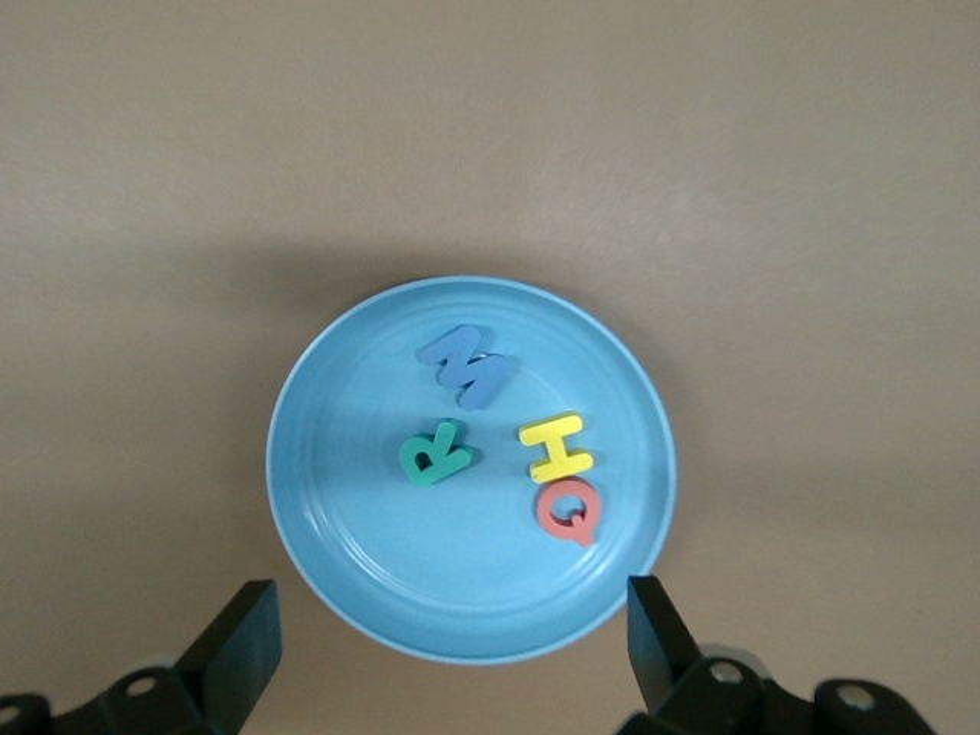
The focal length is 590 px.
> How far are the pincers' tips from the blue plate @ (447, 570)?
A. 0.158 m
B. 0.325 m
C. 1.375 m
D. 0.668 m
A
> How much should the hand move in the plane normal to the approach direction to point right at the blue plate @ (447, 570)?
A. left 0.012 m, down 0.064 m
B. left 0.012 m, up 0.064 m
A
